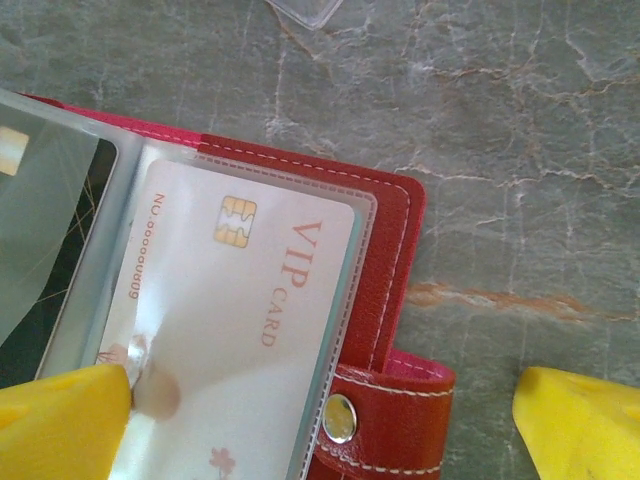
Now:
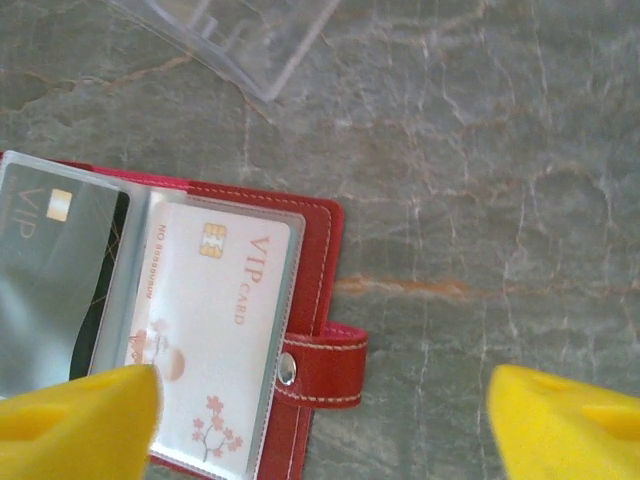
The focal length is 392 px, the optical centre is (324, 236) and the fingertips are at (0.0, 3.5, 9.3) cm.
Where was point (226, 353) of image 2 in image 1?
[246, 388]
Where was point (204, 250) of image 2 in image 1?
[221, 235]
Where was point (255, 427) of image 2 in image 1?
out of view
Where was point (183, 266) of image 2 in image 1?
[188, 255]
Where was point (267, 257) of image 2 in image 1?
[317, 252]
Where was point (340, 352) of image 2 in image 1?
[419, 401]
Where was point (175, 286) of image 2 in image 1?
[174, 283]
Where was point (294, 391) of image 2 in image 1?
[350, 454]
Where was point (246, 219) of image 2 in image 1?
[288, 194]
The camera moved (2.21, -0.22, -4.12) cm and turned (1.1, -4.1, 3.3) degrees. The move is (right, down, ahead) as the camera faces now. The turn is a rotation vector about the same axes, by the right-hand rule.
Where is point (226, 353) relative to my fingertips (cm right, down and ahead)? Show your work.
Same point in image 1: (246, 388)
Lens distortion: small
Corrected for the turn = (246, 388) rotated by (-1.1, 4.1, -3.3) degrees = (283, 398)
Disparity in x = 283 − 226 = 57 px
Pixels from centre = 283 − 324 = -41 px
Depth = (focal length × move right − pixels from centre × move ahead) / disparity = (392 × 2.21 − (-41) × (-4.12)) / 57 = (866.32 − 168.92) / 57 = 697.4 / 57 = 12.2 cm
Right of the camera = (x − centre x) × depth / focal length = (226 − 324) × 12.2 / 392 = -3.0 cm
Down from the camera = (y − centre y) × depth / focal length = (353 − 236) × 12.2 / 392 = 3.6 cm
Offset = (right, down, depth) − fingertips = (-3.0, 3.6, 12.2) − (0.0, 3.5, 9.3) = (-3.0, 0.1, 2.9) cm
If I closed now, would that point be between the fingertips? no
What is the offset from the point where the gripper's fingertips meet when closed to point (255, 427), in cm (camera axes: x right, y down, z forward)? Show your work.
Same point in image 1: out of view, so can't triangulate
Depth by eye ≈ 12.8 cm
Right of the camera = (x − centre x) × depth / focal length = (255 − 324) × 12.8 / 392 = -2.3 cm
Down from the camera = (y − centre y) × depth / focal length = (427 − 236) × 12.8 / 392 = 6.2 cm
Offset = (right, down, depth) − fingertips = (-2.3, 6.2, 12.8) − (0.0, 3.5, 9.3) = (-2.3, 2.7, 3.5) cm
If I closed now, would that point be between the fingertips? no
